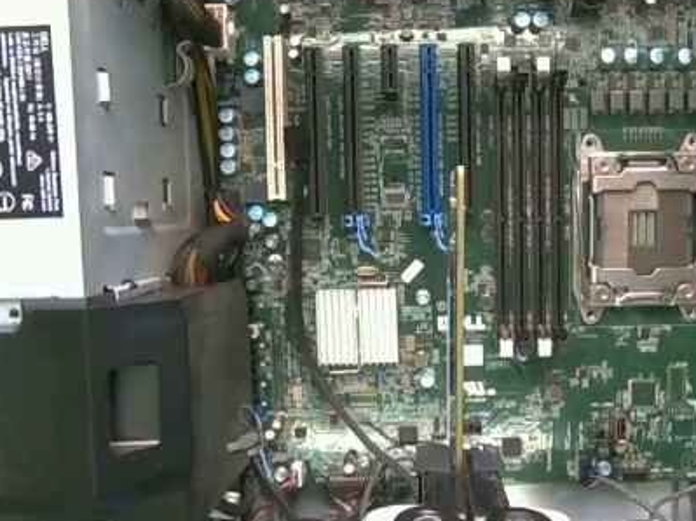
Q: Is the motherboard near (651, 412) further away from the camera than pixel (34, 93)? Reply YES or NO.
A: YES
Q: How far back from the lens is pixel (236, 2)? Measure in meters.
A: about 0.377 meters
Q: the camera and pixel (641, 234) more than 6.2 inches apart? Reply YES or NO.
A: YES
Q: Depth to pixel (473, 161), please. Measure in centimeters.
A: about 36.7 centimeters
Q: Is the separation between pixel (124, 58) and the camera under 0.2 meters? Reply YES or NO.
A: NO
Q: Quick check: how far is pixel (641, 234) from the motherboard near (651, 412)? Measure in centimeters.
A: about 10.1 centimeters
